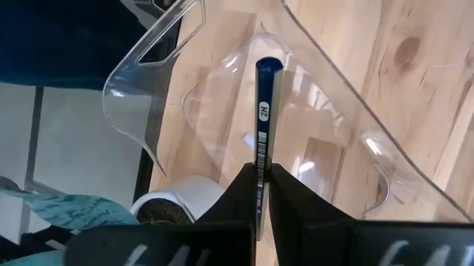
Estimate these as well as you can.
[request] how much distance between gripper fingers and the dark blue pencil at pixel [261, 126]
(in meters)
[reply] 0.035 m
